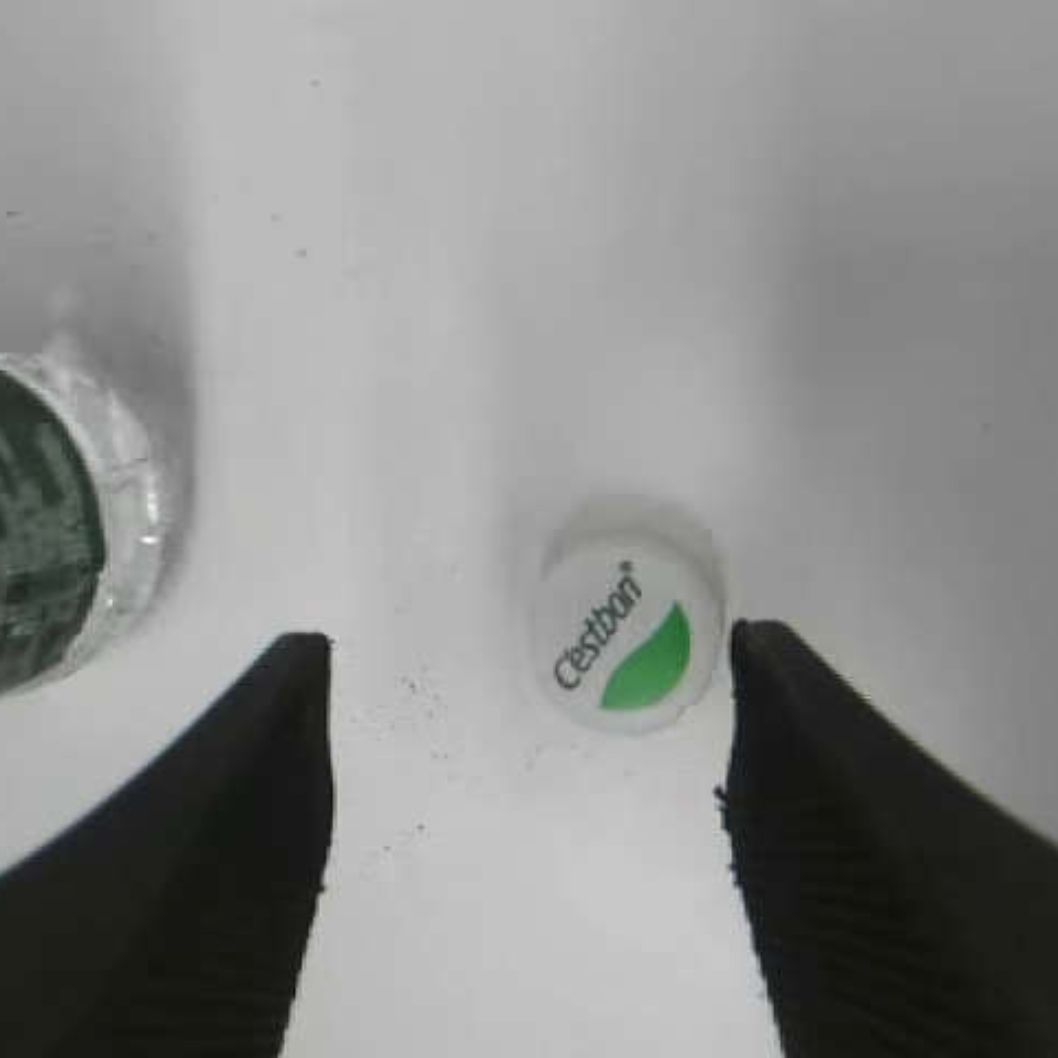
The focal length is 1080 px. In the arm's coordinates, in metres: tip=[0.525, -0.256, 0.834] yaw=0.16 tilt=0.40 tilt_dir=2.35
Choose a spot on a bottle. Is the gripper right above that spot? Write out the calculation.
Bottle: pixel (3, 519)
Where the gripper would land: (598, 620)
Offset right in the picture: about -0.077 m
Offset up in the picture: about 0.019 m
Picture right, in the arm's axes = (cos(yaw), sin(yaw)) = (cos(0.16), sin(0.16)) = (0.987, 0.159)
Picture up, in the arm's axes = (-sin(yaw), cos(yaw)) = (-0.159, 0.987)
Move = offset right * picture right + offset up * picture up = -0.077 * (0.987, 0.159) + 0.019 * (-0.159, 0.987) = (-0.079, 0.007) m
Target = tip + move = (0.525, -0.256) + (-0.079, 0.007) = (0.446, -0.249) m
Length of the move = sqrt((-0.079)^2 + 0.007^2) = 0.079 m
Lined up (within 0.02 m)? 0.079 >= 0.02, so no
